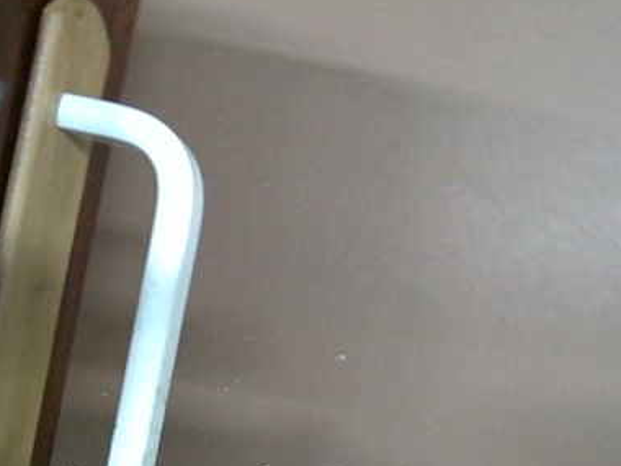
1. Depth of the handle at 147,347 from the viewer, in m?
approximately 0.129 metres
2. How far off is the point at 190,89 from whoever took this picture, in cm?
approximately 29.7 centimetres
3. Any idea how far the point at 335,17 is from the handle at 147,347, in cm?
approximately 21.3 centimetres
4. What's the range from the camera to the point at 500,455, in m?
approximately 0.283 metres
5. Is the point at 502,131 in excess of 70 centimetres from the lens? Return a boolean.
false
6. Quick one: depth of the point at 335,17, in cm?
approximately 29.7 centimetres
